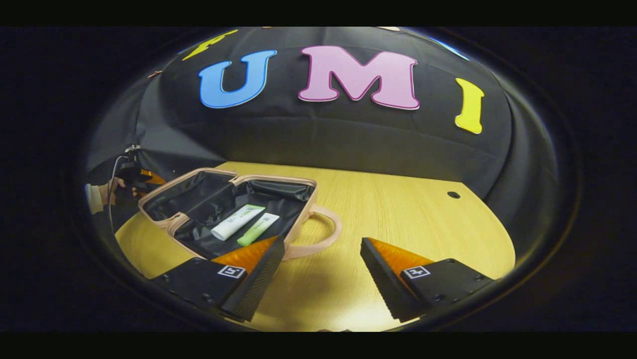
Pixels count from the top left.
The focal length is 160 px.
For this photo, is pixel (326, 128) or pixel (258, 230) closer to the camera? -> pixel (258, 230)
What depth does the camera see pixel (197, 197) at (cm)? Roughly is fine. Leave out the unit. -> 31
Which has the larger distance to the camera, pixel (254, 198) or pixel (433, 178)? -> pixel (433, 178)
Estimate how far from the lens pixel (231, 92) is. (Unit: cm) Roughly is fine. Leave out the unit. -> 40
